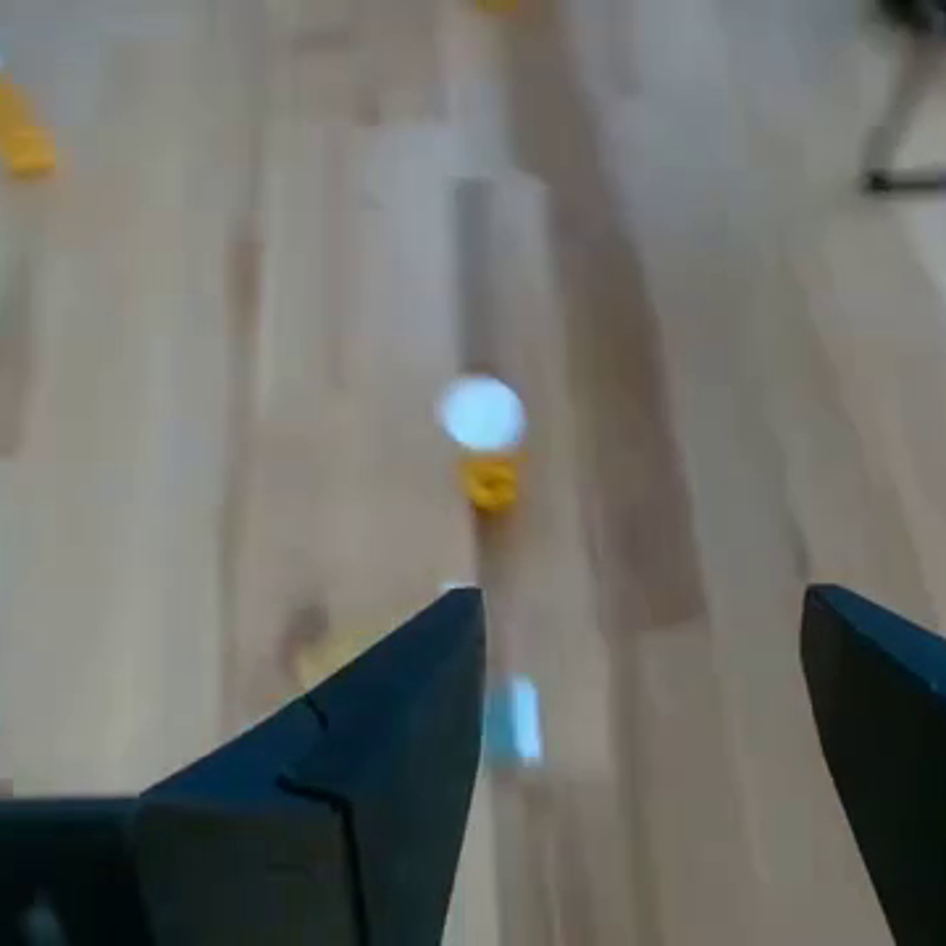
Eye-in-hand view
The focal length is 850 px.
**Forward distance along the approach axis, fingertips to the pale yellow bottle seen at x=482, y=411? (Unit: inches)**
7.2 in

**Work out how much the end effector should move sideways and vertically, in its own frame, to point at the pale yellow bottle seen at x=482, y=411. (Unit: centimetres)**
4.3 cm left / 2.6 cm down

